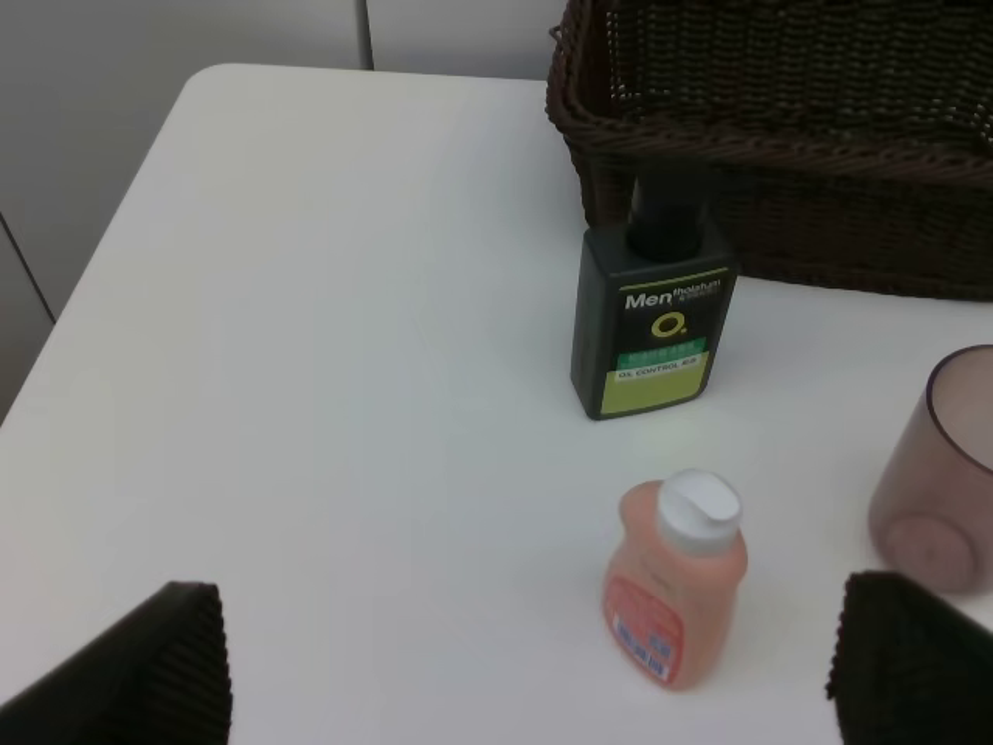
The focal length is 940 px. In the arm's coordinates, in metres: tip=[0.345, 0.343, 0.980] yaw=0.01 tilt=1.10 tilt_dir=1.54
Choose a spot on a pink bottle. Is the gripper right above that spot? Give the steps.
Pink bottle: pixel (675, 584)
Going straight down, the gripper lands: below the image
Offset right in the image ≈ 0.081 m
Offset up in the image ≈ 0.123 m
Image right, in the arm's axes = (cos(yaw), sin(yaw)) = (cos(0.01), sin(0.01)) = (1.000, 0.010)
Image up, in the arm's axes = (-sin(yaw), cos(yaw)) = (-0.010, 1.000)
Move = offset right × image right + offset up × image up = 0.081 × (1.000, 0.010) + 0.123 × (-0.010, 1.000) = (0.080, 0.124) m
Target = tip + move = (0.345, 0.343) + (0.080, 0.124) = (0.425, 0.467) m
Length of the move = √(0.080² + 0.124²) = 0.148 m
Lined up (within 0.02 m)? 0.148 ≥ 0.02, so no
